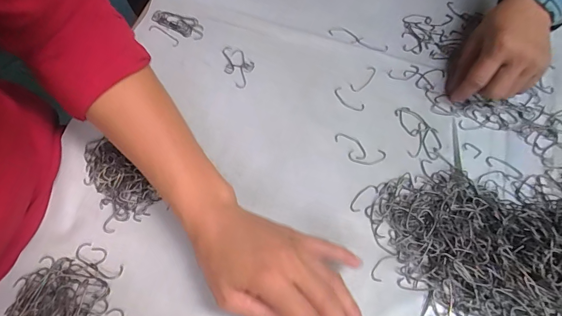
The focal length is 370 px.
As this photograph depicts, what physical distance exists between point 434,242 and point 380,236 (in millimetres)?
48

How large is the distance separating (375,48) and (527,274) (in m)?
0.293

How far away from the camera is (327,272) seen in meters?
0.278

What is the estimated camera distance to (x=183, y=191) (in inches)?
11.18

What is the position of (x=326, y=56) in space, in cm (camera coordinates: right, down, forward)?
(5.5, -12.4, 45.2)

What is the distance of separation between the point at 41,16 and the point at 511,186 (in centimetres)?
43.6

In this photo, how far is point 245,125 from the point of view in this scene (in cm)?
40.2

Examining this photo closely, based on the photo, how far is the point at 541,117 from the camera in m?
0.423

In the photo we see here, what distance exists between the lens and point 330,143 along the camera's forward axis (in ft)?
1.297

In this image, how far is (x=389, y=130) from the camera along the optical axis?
0.407m

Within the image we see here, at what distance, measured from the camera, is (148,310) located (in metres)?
0.314

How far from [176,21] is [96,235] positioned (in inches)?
10.73

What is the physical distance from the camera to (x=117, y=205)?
0.352 m

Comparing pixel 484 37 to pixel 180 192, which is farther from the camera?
pixel 484 37

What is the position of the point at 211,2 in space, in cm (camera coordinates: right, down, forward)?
(-9.0, -20.1, 48.0)

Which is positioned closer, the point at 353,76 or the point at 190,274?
the point at 190,274

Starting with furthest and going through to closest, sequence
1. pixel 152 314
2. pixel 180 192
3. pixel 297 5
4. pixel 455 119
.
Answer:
pixel 297 5
pixel 455 119
pixel 152 314
pixel 180 192

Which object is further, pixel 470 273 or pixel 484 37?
pixel 484 37

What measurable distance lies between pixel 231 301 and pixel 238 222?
57mm

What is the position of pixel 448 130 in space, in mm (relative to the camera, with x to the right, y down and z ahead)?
(185, -30, 410)

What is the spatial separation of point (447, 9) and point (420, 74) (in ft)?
0.414

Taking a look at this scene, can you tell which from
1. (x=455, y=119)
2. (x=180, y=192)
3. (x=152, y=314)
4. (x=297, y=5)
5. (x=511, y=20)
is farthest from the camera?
(x=297, y=5)

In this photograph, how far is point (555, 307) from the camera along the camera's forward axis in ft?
1.051
